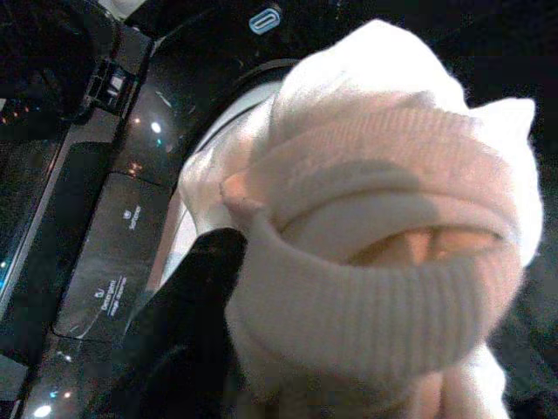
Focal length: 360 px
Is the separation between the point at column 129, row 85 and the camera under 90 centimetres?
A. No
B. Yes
B. Yes
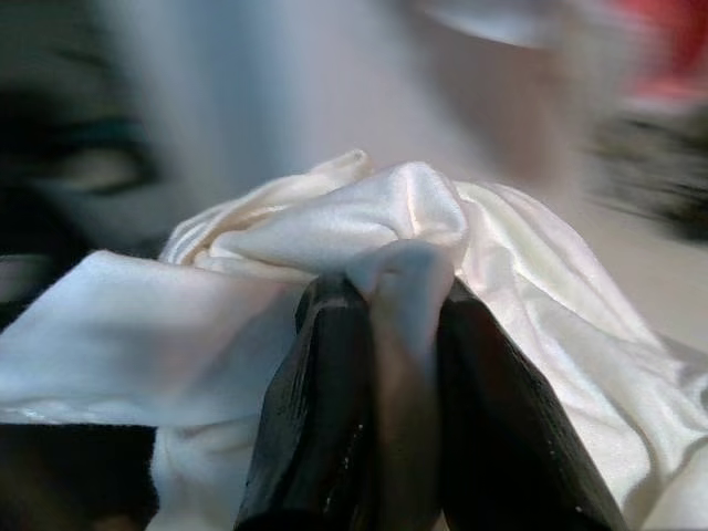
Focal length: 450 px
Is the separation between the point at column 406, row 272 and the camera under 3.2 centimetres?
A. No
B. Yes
A. No
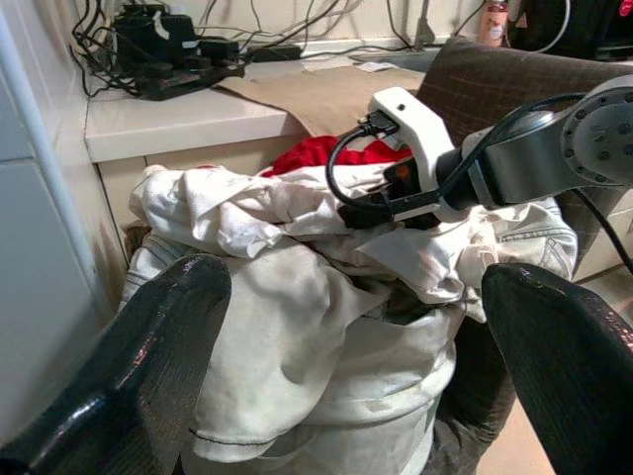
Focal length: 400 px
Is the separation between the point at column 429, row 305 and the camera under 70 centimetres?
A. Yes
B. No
A. Yes
